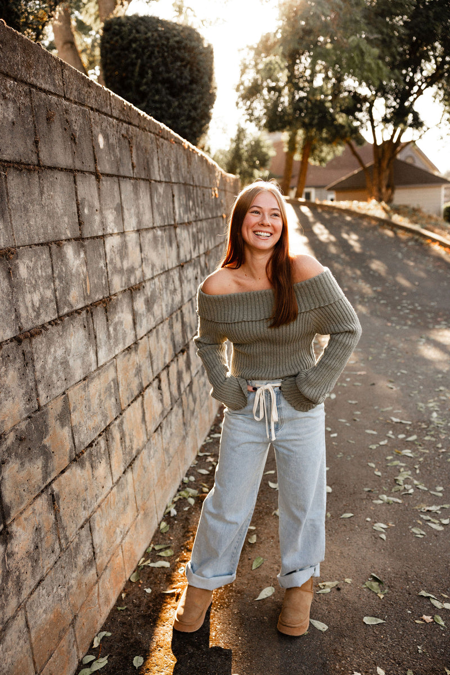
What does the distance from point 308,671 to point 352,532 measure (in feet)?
4.11

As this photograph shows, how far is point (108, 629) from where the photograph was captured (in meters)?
2.81

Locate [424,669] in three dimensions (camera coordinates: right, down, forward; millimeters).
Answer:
(908, 1508, 2578)

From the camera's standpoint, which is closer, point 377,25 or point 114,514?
point 114,514

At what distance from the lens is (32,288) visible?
2.07 metres

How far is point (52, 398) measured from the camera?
7.34ft

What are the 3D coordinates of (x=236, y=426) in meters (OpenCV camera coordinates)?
(0.06, 0.43, 2.74)

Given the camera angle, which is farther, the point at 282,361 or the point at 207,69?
the point at 207,69

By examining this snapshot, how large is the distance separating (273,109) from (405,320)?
15.3 metres

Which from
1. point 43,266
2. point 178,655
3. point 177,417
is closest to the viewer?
point 43,266

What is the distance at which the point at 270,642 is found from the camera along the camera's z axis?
2.79 m

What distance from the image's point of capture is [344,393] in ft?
21.1

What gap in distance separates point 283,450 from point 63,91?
1.87m

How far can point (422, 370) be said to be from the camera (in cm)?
701

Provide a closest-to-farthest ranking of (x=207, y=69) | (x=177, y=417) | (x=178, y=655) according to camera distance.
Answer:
(x=178, y=655), (x=177, y=417), (x=207, y=69)

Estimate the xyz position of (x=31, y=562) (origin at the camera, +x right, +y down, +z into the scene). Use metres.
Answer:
(-0.70, 0.82, 2.06)

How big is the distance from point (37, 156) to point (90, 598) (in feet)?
6.41

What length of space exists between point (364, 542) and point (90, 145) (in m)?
2.83

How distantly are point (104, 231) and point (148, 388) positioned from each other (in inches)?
43.2

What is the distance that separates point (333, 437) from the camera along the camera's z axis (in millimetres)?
5266

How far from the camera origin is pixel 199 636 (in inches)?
111

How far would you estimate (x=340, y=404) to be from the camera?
241 inches

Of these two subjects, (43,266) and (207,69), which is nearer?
(43,266)
